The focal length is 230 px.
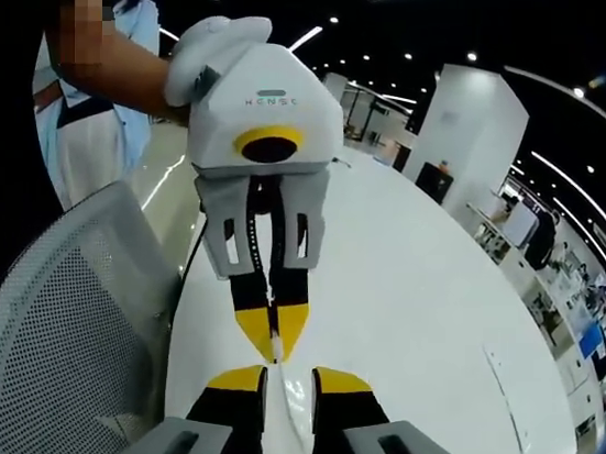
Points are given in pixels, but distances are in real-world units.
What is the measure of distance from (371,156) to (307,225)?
169.7 cm

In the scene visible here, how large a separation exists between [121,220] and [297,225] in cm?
21.0

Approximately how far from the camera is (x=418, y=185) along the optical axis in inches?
97.06

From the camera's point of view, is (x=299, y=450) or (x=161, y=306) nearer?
(x=299, y=450)

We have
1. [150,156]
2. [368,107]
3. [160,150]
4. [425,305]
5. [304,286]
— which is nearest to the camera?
[304,286]

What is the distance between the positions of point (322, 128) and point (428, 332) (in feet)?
1.30

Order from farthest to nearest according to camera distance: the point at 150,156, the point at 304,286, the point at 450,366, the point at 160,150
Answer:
the point at 160,150 > the point at 150,156 > the point at 450,366 > the point at 304,286

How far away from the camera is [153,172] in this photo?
7.475 ft

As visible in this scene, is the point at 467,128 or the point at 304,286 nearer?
the point at 304,286

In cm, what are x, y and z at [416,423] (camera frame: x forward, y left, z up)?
(18.9, -15.5, -24.4)

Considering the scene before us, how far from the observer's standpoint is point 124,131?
45.3cm

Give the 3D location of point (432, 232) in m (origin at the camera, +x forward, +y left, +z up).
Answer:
(0.748, -0.472, -0.008)

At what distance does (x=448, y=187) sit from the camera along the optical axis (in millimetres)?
2167

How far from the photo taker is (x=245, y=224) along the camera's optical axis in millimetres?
131

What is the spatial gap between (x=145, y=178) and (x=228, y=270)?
267.3 centimetres

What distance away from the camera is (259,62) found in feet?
0.24

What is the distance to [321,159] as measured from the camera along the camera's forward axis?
116 millimetres

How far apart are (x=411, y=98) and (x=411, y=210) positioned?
5428 millimetres

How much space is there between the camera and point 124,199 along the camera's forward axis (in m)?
0.20

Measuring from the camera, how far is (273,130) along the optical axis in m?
0.09

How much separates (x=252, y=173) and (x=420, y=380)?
13.51 inches

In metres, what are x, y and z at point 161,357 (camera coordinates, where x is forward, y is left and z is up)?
(0.196, 0.162, -0.146)

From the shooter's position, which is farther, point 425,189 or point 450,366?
point 425,189
